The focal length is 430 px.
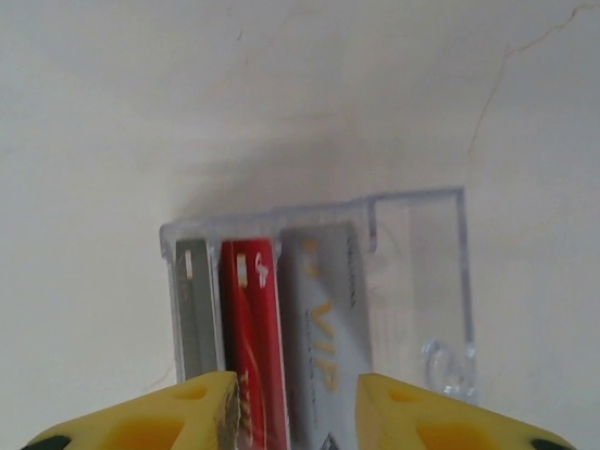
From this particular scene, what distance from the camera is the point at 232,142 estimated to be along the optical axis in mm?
201

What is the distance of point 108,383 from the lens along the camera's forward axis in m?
0.20

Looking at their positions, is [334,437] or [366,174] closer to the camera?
[334,437]

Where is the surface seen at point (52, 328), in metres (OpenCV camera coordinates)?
(-0.119, 0.050, 0.200)

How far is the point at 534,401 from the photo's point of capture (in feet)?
0.65

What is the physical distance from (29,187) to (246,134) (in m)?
0.11

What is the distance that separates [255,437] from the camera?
14.5cm

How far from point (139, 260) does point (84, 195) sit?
41mm

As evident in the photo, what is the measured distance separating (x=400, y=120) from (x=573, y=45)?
86 millimetres

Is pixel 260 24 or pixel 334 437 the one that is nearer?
pixel 334 437

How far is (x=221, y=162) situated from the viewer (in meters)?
0.20

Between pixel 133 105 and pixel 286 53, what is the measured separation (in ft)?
0.25

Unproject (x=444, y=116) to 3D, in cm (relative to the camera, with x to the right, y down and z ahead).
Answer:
(6.7, -5.0, 20.0)

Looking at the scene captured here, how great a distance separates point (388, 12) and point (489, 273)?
0.426 ft

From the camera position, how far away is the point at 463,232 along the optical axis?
0.20 metres

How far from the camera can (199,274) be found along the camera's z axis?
0.16m

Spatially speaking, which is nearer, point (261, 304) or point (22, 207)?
point (261, 304)

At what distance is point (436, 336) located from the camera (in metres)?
0.20

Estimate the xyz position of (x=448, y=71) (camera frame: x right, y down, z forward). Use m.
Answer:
(0.069, -0.071, 0.200)

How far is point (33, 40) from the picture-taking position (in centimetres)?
19.9

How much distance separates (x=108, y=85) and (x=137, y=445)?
0.18 metres
